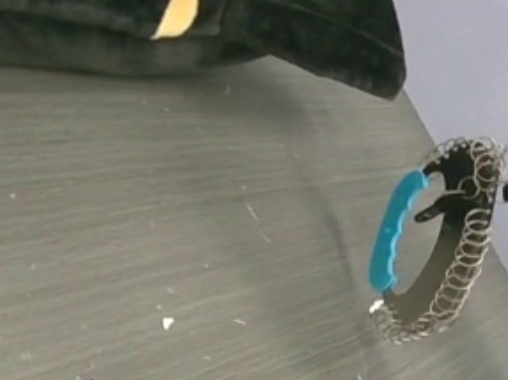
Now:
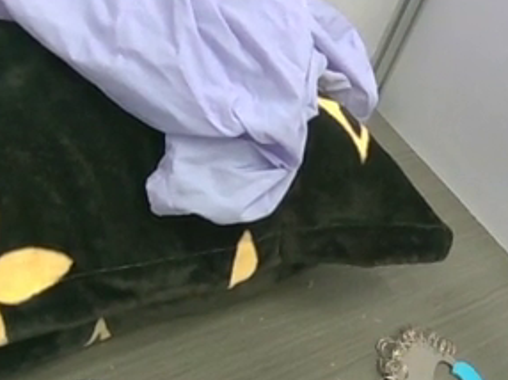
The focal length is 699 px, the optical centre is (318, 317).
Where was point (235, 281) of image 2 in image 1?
[163, 31]
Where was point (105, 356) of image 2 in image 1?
out of view
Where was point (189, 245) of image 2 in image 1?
out of view
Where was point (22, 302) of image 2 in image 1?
out of view
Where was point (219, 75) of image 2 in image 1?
out of view
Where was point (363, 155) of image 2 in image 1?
out of view
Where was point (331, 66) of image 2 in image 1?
out of view
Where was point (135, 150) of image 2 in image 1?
out of view
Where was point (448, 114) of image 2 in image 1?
out of view
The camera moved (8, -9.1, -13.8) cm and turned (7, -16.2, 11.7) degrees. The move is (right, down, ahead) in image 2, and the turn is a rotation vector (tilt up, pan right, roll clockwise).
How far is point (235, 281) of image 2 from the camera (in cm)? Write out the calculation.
In image 1: (163, 31)
Lens distortion: small
With the camera's turn undone = (163, 31) rotated by (-7, 16.2, -11.7) degrees = (322, 148)
Shift in y = 148 - 281 = -133 px
Pixels from centre = 148 - 317 = -169 px
Depth = (focal length * move down - pixels from centre * move ahead) / shift = (699 * (-9.1) - (-169) * (-13.8)) / (-133) = (-6360.9 - 2332.2) / (-133) = -8693.1 / (-133) = 65.4 cm
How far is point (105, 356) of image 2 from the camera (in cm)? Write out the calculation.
In image 1: out of view, so can't triangulate
Depth by eye: about 66.5 cm
